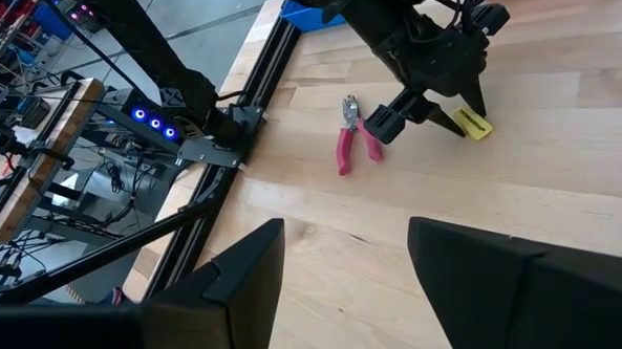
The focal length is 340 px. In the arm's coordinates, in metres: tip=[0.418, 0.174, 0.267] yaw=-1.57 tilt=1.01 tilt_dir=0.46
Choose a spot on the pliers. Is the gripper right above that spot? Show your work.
Pliers: at (351, 109)
Where the gripper would land: (508, 317)
Error right in the picture ≈ -0.143 m
Error up in the picture ≈ 0.299 m
Picture right, in the arm's axes = (cos(yaw), sin(yaw)) = (cos(-1.57), sin(-1.57)) = (0.001, -1.000)
Picture up, in the arm's axes = (-sin(yaw), cos(yaw)) = (1.000, 0.001)
Move = error right × picture right + error up × picture up = -0.143 × (0.001, -1.000) + 0.299 × (1.000, 0.001) = (0.299, 0.143) m
Target = tip + move = (0.418, 0.174) + (0.299, 0.143) = (0.717, 0.317) m
Length of the move = √(0.299² + 0.143²) = 0.331 m
Lined up (within 0.02 m)? 0.331 ≥ 0.02, so no
